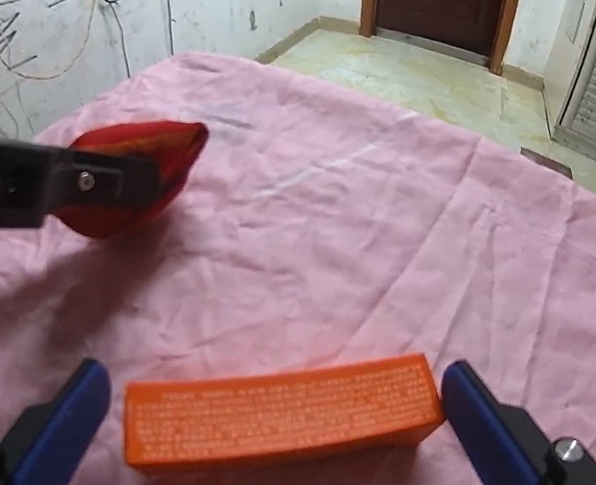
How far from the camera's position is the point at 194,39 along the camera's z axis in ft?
4.511

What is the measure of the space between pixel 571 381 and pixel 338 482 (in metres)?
0.104

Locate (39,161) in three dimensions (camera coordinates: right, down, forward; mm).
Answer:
(-57, -19, 76)

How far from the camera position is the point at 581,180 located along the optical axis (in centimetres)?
144.5

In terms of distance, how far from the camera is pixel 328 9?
226.5cm

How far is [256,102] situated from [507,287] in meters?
0.184

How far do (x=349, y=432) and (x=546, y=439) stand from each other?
0.172 feet

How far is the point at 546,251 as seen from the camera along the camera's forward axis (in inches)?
6.86

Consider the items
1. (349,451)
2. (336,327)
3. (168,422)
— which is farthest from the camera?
(336,327)

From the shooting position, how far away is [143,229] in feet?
0.585

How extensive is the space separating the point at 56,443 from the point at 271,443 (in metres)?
0.054

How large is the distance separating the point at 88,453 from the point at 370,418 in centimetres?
9.5

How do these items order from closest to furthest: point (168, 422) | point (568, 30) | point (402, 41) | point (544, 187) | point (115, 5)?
point (168, 422) → point (544, 187) → point (115, 5) → point (568, 30) → point (402, 41)

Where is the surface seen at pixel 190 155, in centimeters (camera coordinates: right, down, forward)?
(-4.3, -3.6, 15.9)

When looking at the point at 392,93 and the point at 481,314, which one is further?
the point at 392,93

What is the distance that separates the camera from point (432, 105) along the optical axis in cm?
174.0

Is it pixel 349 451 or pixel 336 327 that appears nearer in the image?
pixel 349 451

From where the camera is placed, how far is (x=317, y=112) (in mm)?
242

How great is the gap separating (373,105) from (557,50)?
7.091ft

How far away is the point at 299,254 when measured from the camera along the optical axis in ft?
0.565

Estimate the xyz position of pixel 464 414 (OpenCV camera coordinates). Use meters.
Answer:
(0.044, 0.045, 0.093)

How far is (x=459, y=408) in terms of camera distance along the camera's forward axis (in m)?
0.097

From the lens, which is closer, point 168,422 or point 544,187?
point 168,422
